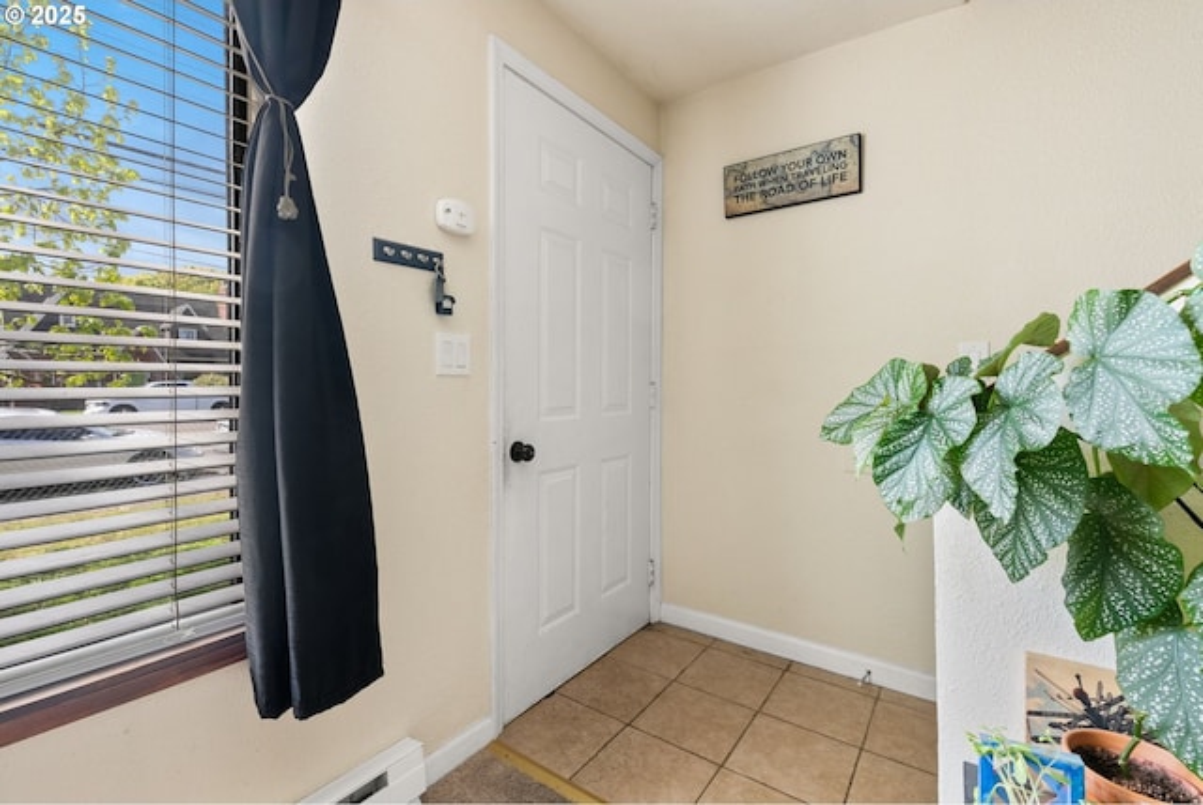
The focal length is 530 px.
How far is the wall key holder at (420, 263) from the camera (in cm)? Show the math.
Edge pixels: (373, 237), (454, 307)
Physical size ≈ 29.3 cm
Apparent size = √((454 - 373)² + (307 - 237)²) = 107 px
Depth = focal length · physical size / apparent size = 530 · 29.3 / 107 = 145.1 cm
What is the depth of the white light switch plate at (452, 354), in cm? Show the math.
Edge pixels: (452, 332), (452, 375)
Physical size ≈ 12.6 cm
Apparent size = 375 - 332 = 43 px
Depth = focal length · physical size / apparent size = 530 · 12.6 / 43 = 155.3 cm
